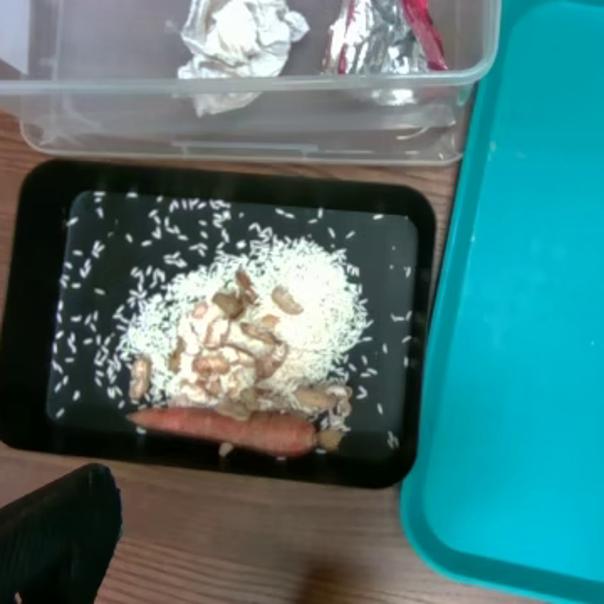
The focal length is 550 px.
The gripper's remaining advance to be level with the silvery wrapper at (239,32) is 318 mm.
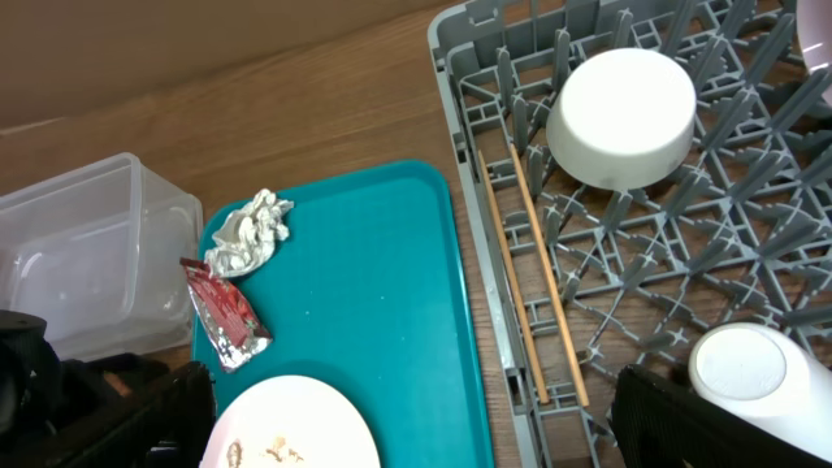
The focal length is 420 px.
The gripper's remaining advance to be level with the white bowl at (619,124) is 260 mm.
